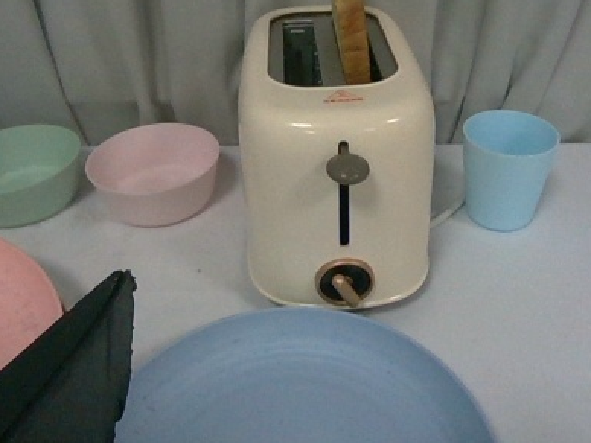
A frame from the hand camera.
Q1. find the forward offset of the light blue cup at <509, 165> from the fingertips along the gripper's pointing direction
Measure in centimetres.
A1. 31.8 cm.

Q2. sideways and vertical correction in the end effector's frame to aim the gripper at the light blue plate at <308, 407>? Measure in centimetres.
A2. Left: 0.8 cm, then down: 25.1 cm.

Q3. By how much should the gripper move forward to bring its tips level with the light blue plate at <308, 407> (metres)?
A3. 0.157 m.

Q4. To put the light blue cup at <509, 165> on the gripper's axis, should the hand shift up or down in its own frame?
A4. Down.

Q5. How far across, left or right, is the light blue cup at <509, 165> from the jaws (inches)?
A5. Right: 5.7 in.

